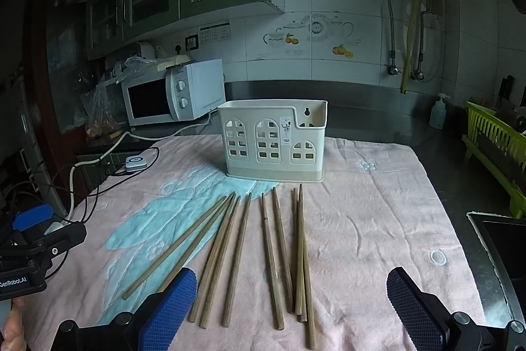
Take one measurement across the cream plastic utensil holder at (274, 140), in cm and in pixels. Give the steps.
True size ≈ 15.6 cm
Edge pixels: (272, 99), (272, 180)
Apparent size = 180 − 99 = 81 px
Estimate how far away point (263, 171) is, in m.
0.44
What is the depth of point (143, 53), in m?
0.88
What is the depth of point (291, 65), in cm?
99.6
